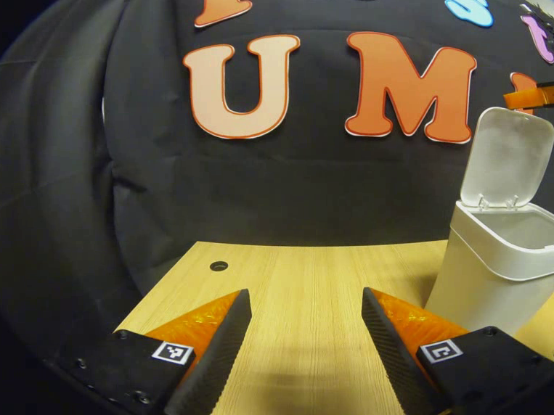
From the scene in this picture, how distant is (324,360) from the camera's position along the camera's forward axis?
1.121 feet

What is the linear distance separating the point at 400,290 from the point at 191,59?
87.2 centimetres

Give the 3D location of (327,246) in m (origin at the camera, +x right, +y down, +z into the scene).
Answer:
(0.154, 0.140, 0.707)

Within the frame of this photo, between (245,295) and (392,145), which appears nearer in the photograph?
(245,295)

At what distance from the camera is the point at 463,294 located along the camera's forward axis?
0.256 m

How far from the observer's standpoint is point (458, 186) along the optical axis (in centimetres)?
54.5

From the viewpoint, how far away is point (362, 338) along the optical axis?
389mm

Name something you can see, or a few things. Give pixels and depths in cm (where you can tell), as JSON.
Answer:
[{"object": "wooden desktop", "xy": [304, 276], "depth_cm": 58.8}, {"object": "white desktop garbage bin", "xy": [497, 276]}, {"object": "lid", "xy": [507, 158]}]

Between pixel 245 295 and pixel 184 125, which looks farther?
pixel 184 125

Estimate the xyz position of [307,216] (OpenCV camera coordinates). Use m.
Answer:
(0.086, 0.030, 0.658)

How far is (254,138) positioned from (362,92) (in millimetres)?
300

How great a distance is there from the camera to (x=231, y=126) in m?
0.544

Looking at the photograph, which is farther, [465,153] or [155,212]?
[155,212]

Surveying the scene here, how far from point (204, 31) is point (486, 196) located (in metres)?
0.802

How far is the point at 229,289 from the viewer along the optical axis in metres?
0.553

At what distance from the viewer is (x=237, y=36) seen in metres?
0.430

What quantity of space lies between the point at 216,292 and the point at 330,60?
70.3cm

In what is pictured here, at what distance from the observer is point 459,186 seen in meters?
0.543
